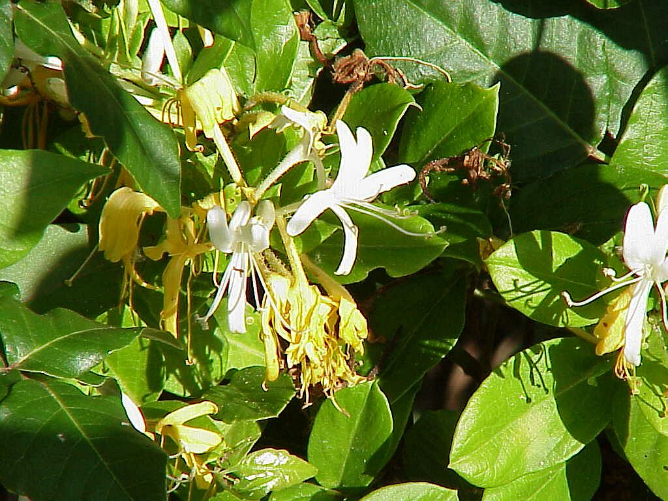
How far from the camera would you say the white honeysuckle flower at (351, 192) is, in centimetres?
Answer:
25.8 centimetres
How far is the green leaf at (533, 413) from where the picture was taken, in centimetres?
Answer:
30.3 centimetres
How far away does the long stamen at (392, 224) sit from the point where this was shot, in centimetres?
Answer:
27.3 centimetres
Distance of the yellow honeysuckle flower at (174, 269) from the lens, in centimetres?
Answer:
26.9 centimetres
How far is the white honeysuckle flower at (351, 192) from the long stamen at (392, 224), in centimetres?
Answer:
2.0 centimetres
